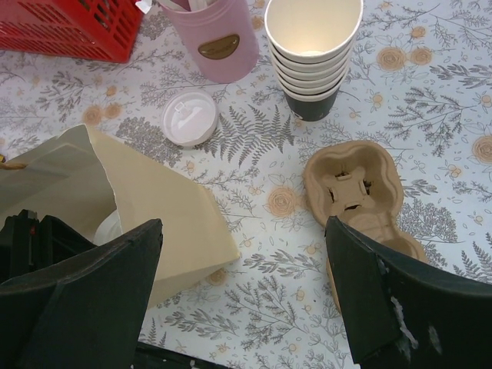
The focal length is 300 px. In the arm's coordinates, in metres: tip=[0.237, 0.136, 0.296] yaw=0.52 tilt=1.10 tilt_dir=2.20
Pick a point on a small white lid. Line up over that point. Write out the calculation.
Small white lid: at (190, 115)
Spot straight below the gripper: (289, 244)
Error right in the image: about -0.148 m
Error up in the image: about 0.199 m
Image right, in the arm's axes = (cos(yaw), sin(yaw)) = (cos(0.52), sin(0.52)) = (0.868, 0.497)
Image up, in the arm's axes = (-sin(yaw), cos(yaw)) = (-0.497, 0.868)
Move = error right * image right + error up * image up = -0.148 * (0.868, 0.497) + 0.199 * (-0.497, 0.868) = (-0.227, 0.099) m
Target = tip + move = (0.237, 0.136) + (-0.227, 0.099) = (0.010, 0.235) m
Distance to move = sqrt((-0.227)^2 + 0.099^2) = 0.248 m
Lined up before moving (within 0.02 m)? 0.248 >= 0.02, so no
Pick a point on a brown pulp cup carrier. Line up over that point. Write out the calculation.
Brown pulp cup carrier: at (352, 184)
Spot straight below the gripper: (289, 244)
Error right in the image: about 0.086 m
Error up in the image: about 0.076 m
Image right, in the arm's axes = (cos(yaw), sin(yaw)) = (cos(0.52), sin(0.52)) = (0.868, 0.497)
Image up, in the arm's axes = (-sin(yaw), cos(yaw)) = (-0.497, 0.868)
Move = error right * image right + error up * image up = 0.086 * (0.868, 0.497) + 0.076 * (-0.497, 0.868) = (0.037, 0.109) m
Target = tip + move = (0.237, 0.136) + (0.037, 0.109) = (0.274, 0.245) m
Distance to move = sqrt(0.037^2 + 0.109^2) = 0.115 m
Lined up before moving (within 0.02 m)? 0.115 >= 0.02, so no
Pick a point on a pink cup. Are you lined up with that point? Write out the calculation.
Pink cup: at (217, 34)
Spot straight below the gripper: (289, 244)
Error right in the image: about -0.073 m
Error up in the image: about 0.256 m
Image right, in the arm's axes = (cos(yaw), sin(yaw)) = (cos(0.52), sin(0.52)) = (0.868, 0.497)
Image up, in the arm's axes = (-sin(yaw), cos(yaw)) = (-0.497, 0.868)
Move = error right * image right + error up * image up = -0.073 * (0.868, 0.497) + 0.256 * (-0.497, 0.868) = (-0.191, 0.186) m
Target = tip + move = (0.237, 0.136) + (-0.191, 0.186) = (0.046, 0.322) m
Distance to move = sqrt((-0.191)^2 + 0.186^2) = 0.267 m
Lined up (within 0.02 m)? 0.267 >= 0.02, so no
